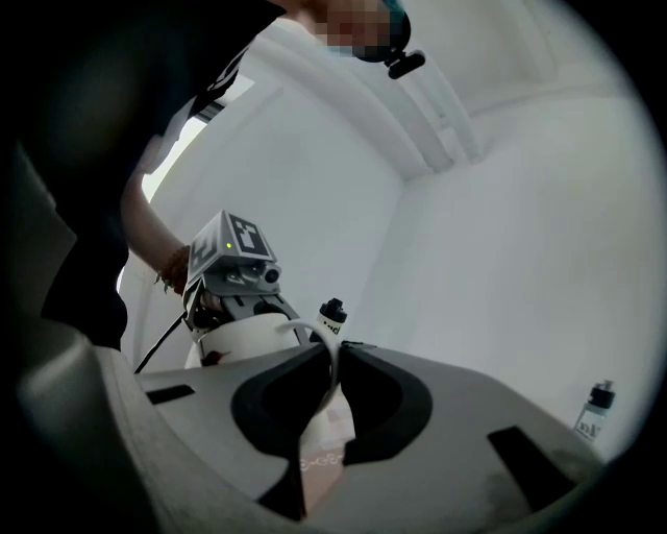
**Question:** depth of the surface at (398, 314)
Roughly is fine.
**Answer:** 63 centimetres

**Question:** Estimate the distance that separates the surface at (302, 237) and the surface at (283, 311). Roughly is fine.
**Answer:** 54 centimetres

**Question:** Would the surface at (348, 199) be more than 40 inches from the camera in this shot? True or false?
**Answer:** False

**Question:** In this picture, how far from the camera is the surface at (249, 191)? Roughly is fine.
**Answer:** 56 centimetres

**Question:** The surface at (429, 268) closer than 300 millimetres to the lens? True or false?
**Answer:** False

